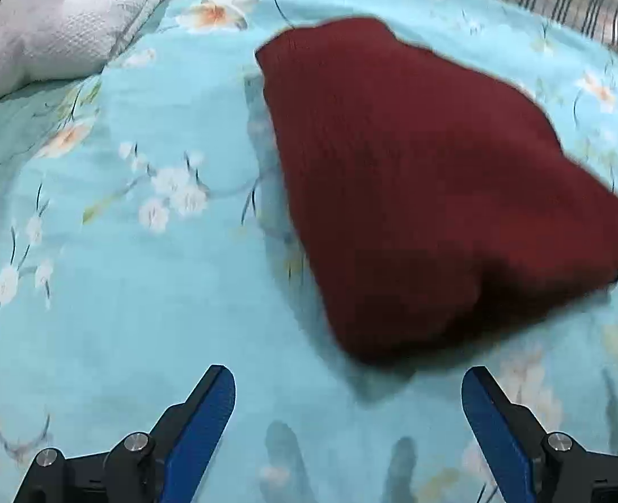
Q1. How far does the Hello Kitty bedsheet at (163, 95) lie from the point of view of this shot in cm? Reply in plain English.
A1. I don't see the Hello Kitty bedsheet anywhere in the frame.

Q2. Tell me the distance between the camera and the light blue flowered bedsheet at (100, 292). Answer in cm. Reply in plain English.
A2. The estimated depth of the light blue flowered bedsheet at (100, 292) from the camera is 16.4 centimeters.

Q3. Give a pixel on a dark red knitted garment, and its distance along the optical axis in cm.
A3. (423, 190), 13.7 centimeters

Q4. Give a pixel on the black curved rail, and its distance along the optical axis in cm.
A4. I can't see the black curved rail here.

